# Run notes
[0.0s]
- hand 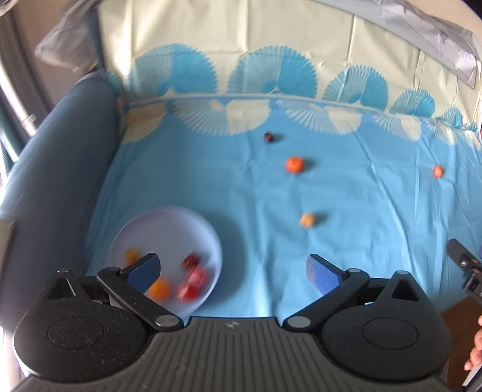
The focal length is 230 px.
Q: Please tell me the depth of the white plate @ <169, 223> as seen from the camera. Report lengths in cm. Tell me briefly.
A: Depth: 39.0cm.
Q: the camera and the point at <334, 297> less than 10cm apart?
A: Yes
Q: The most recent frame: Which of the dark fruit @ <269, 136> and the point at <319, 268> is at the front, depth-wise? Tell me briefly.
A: I'd say the point at <319, 268>.
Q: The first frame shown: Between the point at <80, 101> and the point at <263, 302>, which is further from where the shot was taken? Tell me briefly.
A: The more distant is the point at <80, 101>.
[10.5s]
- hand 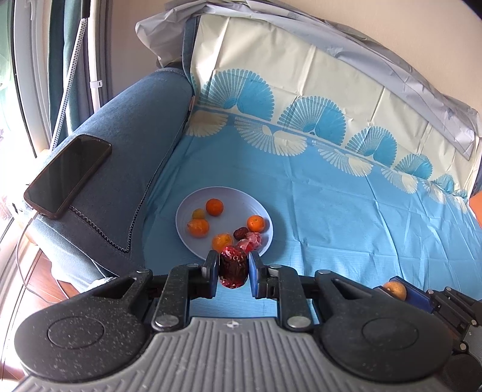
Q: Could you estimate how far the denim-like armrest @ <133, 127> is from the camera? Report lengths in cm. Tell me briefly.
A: I'd say 39.8cm.
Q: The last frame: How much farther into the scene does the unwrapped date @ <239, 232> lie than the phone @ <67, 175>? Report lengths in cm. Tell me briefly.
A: Close to 18.3cm.
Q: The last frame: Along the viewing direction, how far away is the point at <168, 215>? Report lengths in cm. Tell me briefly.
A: Looks like 44.8cm.
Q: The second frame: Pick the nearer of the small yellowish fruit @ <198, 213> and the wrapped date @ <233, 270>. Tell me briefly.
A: Going with the wrapped date.
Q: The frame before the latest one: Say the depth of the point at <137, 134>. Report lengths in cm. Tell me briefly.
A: I'd estimate 55.2cm.
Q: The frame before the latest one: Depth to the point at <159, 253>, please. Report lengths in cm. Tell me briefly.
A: About 36.4cm from the camera.
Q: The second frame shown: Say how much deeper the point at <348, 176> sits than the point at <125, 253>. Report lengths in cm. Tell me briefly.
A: Depth difference is 39.2cm.
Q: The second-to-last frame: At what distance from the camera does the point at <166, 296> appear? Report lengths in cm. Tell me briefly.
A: Roughly 31.2cm.
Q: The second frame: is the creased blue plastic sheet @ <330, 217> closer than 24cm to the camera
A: No
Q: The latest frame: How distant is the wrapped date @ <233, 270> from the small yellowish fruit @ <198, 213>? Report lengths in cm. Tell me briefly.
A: Somewhere around 32.6cm.
